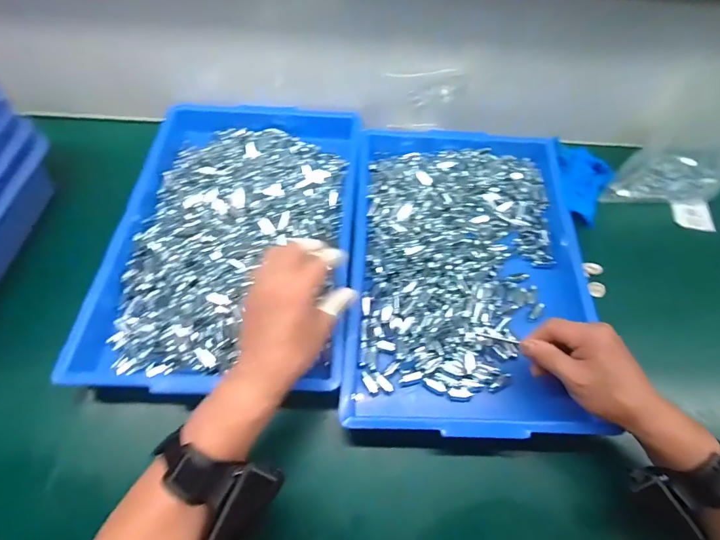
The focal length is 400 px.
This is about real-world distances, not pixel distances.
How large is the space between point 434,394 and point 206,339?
25.5 cm

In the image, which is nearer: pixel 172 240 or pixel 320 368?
pixel 320 368

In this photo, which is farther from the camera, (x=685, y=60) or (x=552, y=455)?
(x=685, y=60)

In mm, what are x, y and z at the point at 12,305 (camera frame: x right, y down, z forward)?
(-469, 47, 585)

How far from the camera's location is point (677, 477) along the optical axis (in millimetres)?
350

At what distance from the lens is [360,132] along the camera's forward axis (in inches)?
24.11

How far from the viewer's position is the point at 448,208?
0.545 m

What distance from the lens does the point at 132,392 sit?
1.387 ft

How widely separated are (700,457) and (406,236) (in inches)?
14.49

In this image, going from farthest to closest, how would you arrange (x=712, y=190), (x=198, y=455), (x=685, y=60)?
(x=685, y=60), (x=712, y=190), (x=198, y=455)

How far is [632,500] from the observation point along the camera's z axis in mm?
391

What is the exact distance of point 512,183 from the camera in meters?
0.559

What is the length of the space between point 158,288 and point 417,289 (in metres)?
0.297

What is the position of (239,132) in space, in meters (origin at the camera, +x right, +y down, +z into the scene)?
(-0.178, -0.205, 0.621)

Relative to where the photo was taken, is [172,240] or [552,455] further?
[172,240]

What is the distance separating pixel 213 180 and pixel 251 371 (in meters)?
0.318

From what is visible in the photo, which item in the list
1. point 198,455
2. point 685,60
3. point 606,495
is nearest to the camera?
point 198,455

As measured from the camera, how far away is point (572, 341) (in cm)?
37.6

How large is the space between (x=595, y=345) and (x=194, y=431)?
0.359 m

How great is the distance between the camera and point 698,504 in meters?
0.344

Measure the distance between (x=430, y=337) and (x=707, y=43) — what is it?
888 millimetres

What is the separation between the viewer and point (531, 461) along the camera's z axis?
16.70 inches

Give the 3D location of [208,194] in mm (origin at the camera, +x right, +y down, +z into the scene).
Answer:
(-198, -100, 550)
